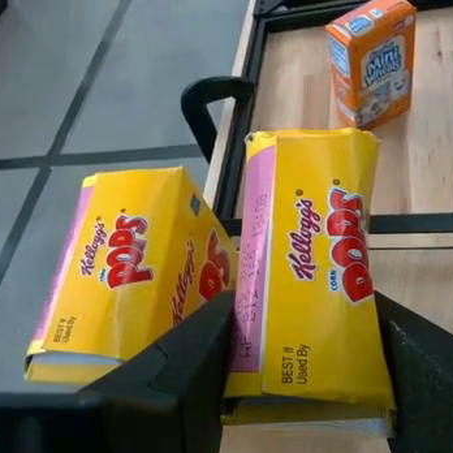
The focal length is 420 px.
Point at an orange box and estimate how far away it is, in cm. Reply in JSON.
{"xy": [372, 31], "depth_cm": 38.4}
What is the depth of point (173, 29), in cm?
235.7
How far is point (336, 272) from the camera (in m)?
0.086
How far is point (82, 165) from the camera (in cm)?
194.0
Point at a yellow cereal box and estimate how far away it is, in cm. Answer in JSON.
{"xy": [306, 336], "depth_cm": 8.2}
